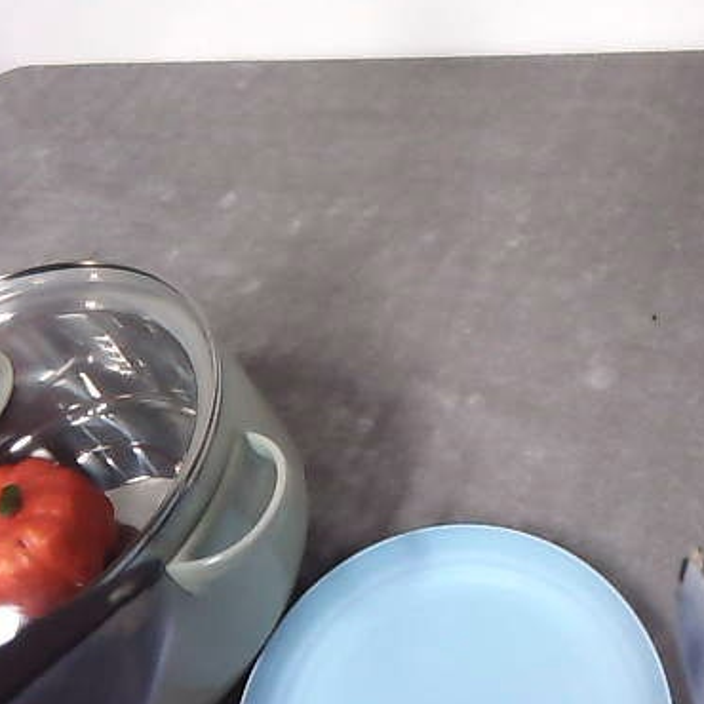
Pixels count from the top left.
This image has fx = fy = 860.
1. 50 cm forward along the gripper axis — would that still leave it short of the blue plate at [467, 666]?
no
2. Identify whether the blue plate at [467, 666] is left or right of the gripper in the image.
right
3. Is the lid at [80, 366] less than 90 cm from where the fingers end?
yes
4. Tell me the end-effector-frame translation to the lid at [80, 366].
left: 18.8 cm, down: 7.3 cm, forward: 33.6 cm
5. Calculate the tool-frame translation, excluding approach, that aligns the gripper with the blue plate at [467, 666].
right: 2.1 cm, down: 19.3 cm
